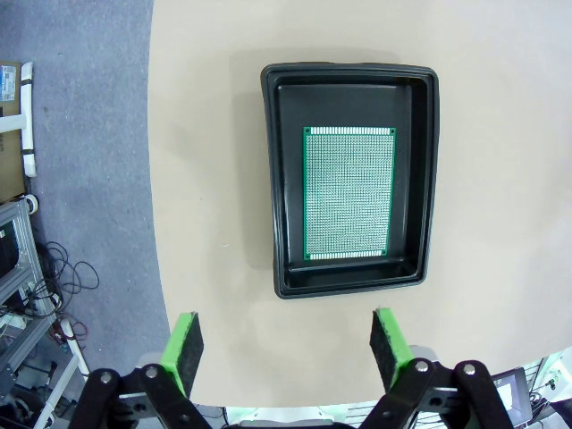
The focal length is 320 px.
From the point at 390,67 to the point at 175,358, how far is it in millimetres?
227

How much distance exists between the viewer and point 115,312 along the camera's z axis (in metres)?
1.32

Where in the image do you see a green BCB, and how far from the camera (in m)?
(349, 192), 0.274 m

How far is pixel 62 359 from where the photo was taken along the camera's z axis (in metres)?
1.44

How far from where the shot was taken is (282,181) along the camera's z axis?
252 millimetres

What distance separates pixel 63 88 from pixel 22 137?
27.7 centimetres

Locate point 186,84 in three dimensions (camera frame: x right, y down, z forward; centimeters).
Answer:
(-8.0, -10.8, 23.6)

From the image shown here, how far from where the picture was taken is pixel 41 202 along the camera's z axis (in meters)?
1.12

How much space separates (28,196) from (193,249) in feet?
4.22

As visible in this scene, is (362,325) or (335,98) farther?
(362,325)

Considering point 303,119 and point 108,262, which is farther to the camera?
point 108,262

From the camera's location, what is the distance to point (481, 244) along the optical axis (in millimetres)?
303

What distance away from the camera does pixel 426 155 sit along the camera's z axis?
0.789 feet

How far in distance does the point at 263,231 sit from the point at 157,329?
132.5cm

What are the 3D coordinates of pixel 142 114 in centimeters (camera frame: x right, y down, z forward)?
(-51.6, -37.2, 103.9)

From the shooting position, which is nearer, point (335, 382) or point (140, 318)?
point (335, 382)

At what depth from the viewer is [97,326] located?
1350 millimetres

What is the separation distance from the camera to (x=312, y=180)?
0.27m
